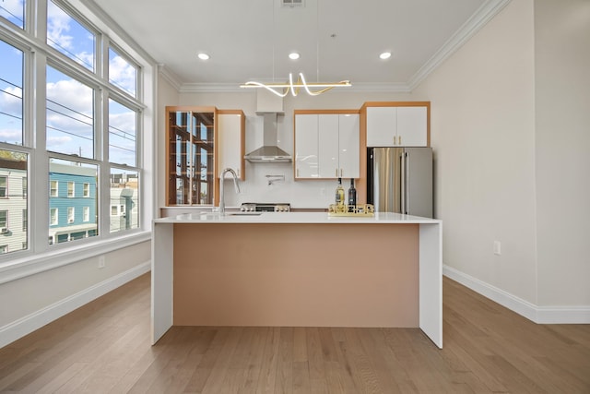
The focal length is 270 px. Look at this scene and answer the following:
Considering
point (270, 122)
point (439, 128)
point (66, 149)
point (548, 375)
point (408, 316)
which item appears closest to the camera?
point (548, 375)

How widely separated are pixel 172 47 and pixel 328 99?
96.7 inches

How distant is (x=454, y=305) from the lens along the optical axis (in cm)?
257

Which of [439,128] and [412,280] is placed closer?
[412,280]

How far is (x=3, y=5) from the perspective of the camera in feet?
6.52

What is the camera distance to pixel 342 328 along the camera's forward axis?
212 centimetres

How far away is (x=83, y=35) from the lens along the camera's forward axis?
9.27ft

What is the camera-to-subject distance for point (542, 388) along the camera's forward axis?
1444 mm

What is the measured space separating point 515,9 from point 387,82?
7.11ft

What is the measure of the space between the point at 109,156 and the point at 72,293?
5.02 feet

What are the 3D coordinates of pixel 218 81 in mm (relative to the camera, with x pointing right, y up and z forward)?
(-1255, 1902, 4461)

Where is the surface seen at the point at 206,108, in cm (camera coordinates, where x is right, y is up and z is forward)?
(-138, 138, 423)

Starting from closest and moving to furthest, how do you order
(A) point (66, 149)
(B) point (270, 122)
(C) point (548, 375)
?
(C) point (548, 375)
(A) point (66, 149)
(B) point (270, 122)

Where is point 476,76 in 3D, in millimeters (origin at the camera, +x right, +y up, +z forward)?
(1977, 1318, 2949)

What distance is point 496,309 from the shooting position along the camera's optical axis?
2.47 meters

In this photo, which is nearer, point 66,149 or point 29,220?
point 29,220

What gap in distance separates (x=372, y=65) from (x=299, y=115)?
4.25 feet

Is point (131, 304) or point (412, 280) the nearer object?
point (412, 280)

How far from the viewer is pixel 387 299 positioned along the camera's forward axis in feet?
7.07

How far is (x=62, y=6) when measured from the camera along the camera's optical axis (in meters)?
2.55

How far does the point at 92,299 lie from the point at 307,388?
243 cm

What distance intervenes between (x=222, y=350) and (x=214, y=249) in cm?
72

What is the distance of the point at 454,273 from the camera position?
3.38 m
